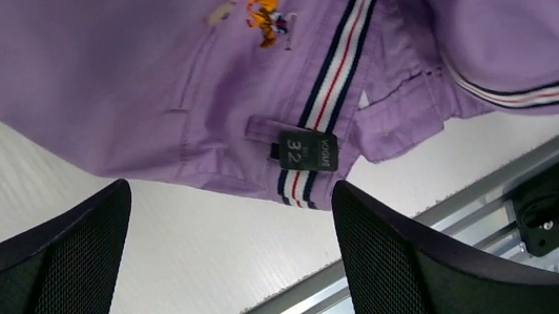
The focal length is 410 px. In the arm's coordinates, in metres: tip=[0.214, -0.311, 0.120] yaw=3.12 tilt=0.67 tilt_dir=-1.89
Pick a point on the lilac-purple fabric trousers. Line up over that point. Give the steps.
Lilac-purple fabric trousers: at (60, 4)
Going straight down, the gripper lands at: (194, 133)
Offset right in the picture: about -0.060 m
Offset up in the picture: about 0.068 m
Picture right, in the arm's axes = (cos(yaw), sin(yaw)) = (cos(3.12), sin(3.12)) = (-1.000, 0.022)
Picture up, in the arm's axes = (-sin(yaw), cos(yaw)) = (-0.022, -1.000)
Move = offset right * picture right + offset up * picture up = -0.060 * (-1.000, 0.022) + 0.068 * (-0.022, -1.000) = (0.059, -0.069) m
New position = tip + move = (0.214, -0.311) + (0.059, -0.069) = (0.273, -0.380) m
Distance to move = sqrt(0.059^2 + (-0.069)^2) = 0.091 m
Already lined up (within 0.02 m)? 0.091 >= 0.02, so no
